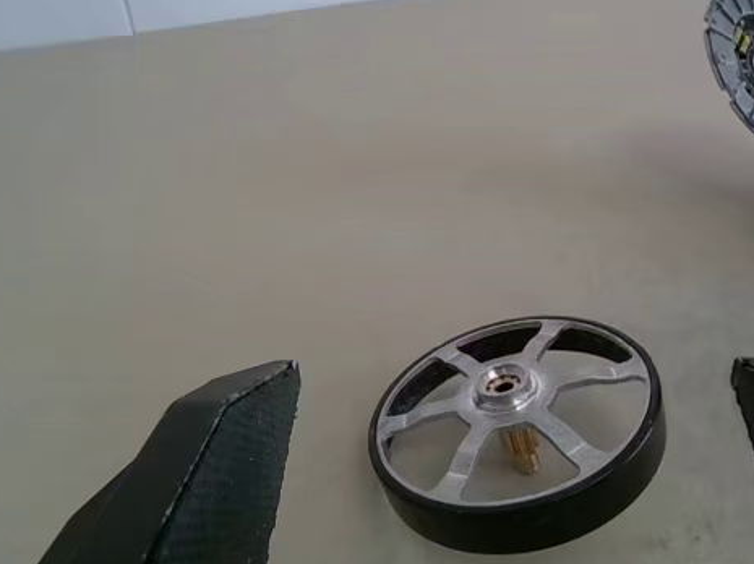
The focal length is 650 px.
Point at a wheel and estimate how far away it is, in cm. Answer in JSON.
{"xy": [506, 389], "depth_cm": 17.5}
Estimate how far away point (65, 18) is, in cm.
55.2
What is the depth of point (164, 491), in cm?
6.2
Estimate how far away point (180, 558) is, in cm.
6.1
